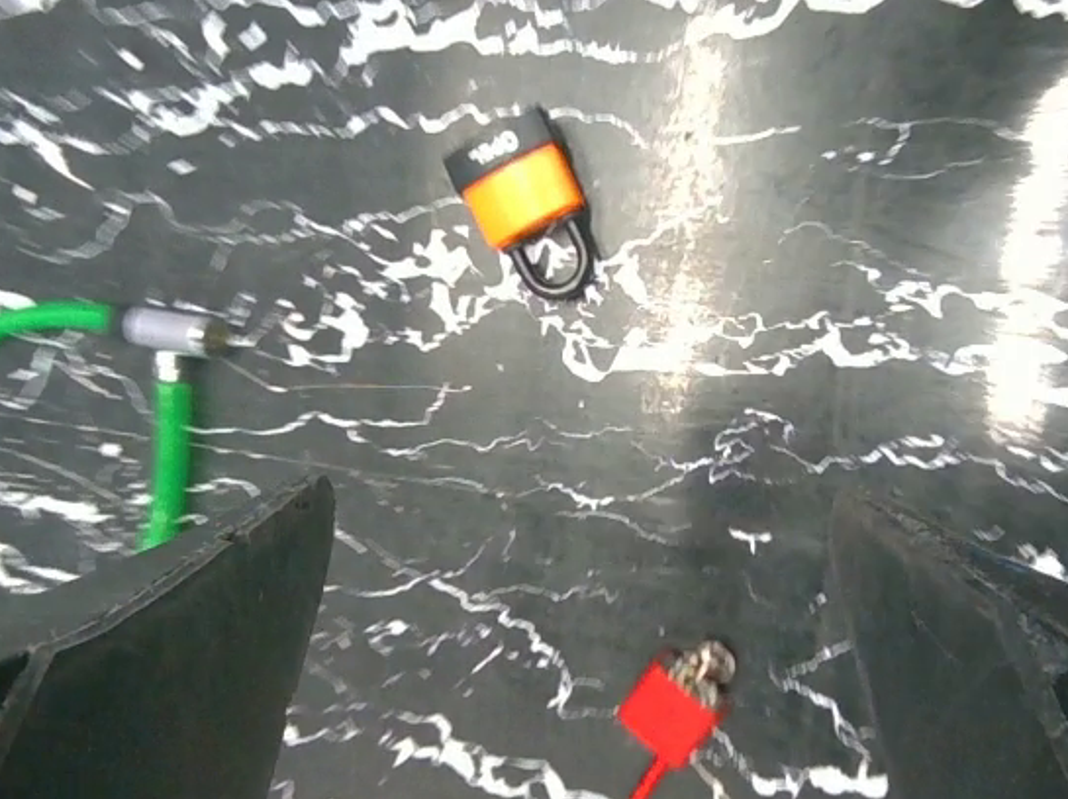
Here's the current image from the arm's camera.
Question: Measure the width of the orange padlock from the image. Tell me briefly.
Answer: My estimate is 4.2 cm.

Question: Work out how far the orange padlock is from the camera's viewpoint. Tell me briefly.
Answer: Around 33.2 cm.

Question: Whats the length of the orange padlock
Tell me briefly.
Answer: About 7.4 cm, I think.

